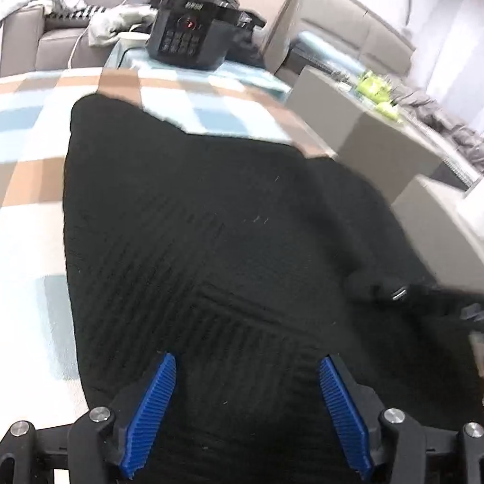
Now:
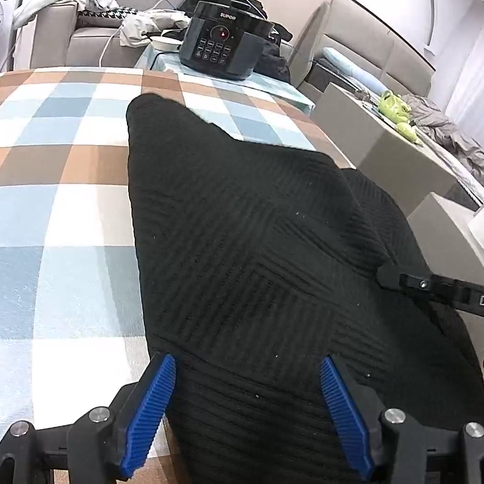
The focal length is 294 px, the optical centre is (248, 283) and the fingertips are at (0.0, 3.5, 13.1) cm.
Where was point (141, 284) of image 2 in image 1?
[74, 326]
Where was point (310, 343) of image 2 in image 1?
[280, 374]
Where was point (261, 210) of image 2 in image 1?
[215, 217]
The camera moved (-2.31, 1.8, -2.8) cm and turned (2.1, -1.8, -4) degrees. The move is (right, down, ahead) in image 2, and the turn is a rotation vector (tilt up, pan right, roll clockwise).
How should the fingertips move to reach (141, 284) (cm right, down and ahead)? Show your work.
Same point in image 1: (74, 326)
Lens distortion: too large to triangulate
Depth by eye ≈ 15.2 cm
Right of the camera ≈ -5.8 cm
Down from the camera ≈ 0.1 cm
From the fingertips = (right, down, depth) - fingertips = (-5.8, 0.1, 15.2) - (0.0, 3.5, 13.1) = (-5.8, -3.4, 2.1) cm
Would the fingertips close on that exact spot? no
